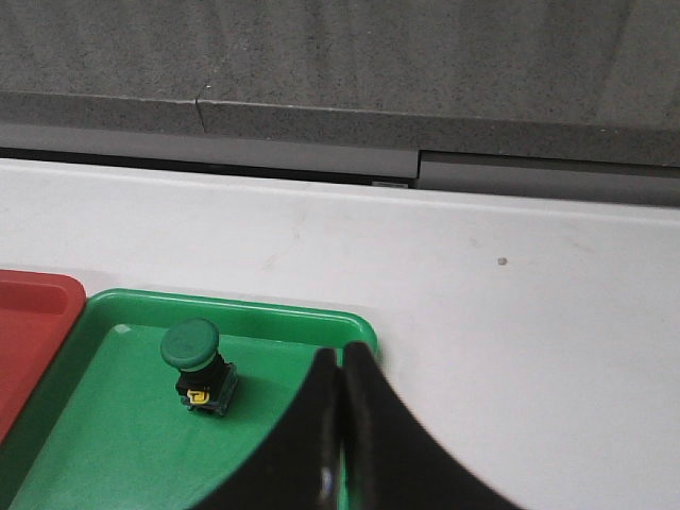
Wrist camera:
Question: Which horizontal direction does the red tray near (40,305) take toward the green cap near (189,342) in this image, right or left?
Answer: right

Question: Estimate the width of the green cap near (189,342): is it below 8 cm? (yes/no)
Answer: Yes.

